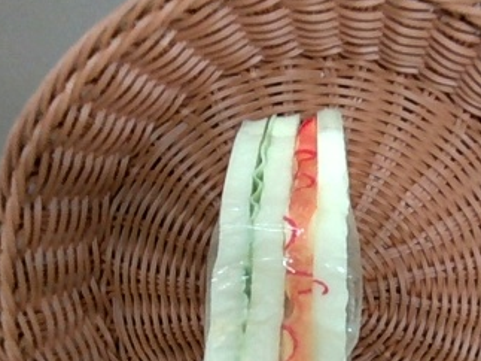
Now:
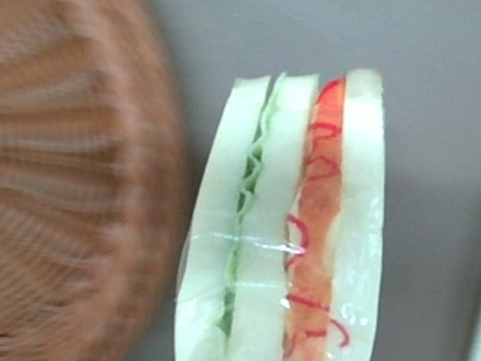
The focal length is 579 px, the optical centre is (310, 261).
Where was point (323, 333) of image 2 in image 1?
moved
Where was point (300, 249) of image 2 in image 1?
moved
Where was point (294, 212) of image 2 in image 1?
moved
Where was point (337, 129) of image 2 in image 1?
moved
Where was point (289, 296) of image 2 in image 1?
moved
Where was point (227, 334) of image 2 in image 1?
moved
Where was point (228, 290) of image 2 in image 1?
moved
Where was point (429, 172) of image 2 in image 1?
out of view
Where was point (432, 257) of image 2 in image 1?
out of view
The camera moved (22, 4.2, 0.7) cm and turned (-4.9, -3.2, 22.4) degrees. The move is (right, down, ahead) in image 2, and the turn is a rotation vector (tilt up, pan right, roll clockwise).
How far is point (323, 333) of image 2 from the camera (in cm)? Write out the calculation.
Same point in image 1: it moved, so can't triangulate
Depth by eye ≈ 13.2 cm
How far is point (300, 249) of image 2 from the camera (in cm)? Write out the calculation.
Same point in image 1: it moved, so can't triangulate
Depth by eye ≈ 14.1 cm
